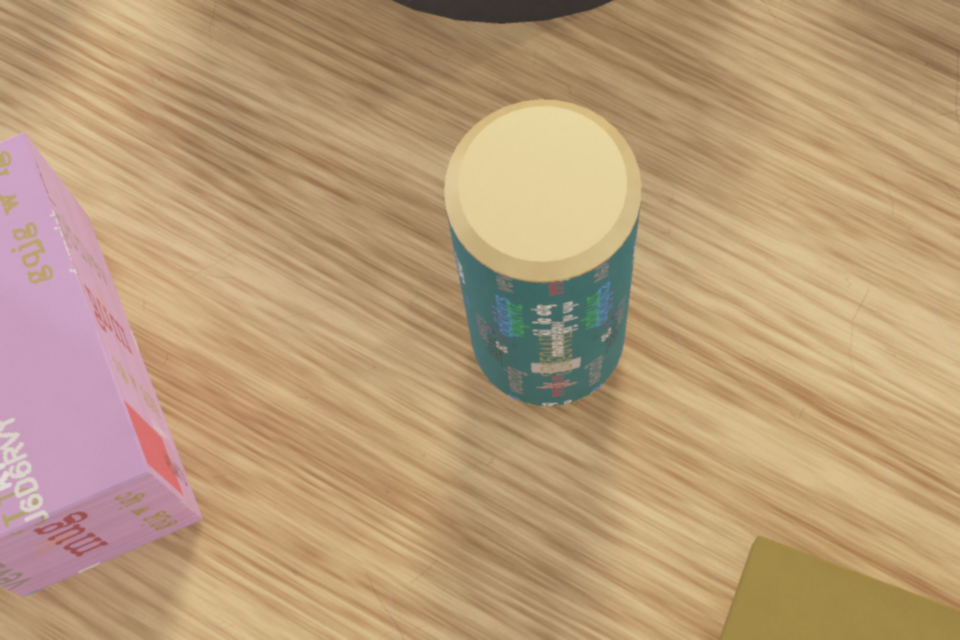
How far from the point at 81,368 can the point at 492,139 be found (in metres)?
0.149

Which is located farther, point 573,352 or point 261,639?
point 261,639

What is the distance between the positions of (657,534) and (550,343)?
9.4 cm

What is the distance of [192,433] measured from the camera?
537 millimetres

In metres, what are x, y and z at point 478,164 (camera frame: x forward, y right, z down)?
(0.417, 0.000, -0.042)

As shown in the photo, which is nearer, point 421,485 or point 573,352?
point 573,352

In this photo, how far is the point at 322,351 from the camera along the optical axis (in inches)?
21.40

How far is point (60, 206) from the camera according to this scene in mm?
507

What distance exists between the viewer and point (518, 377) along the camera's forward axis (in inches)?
19.72

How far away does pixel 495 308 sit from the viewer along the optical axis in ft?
1.454

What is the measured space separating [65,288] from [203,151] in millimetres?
108

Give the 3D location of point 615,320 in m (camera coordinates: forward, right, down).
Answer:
(0.473, 0.041, 0.000)

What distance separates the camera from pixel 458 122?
56.9 cm

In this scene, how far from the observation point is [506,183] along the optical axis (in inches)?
16.32

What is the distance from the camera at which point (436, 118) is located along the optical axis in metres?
0.570

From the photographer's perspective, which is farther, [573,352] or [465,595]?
[465,595]

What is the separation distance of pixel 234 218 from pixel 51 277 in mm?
95
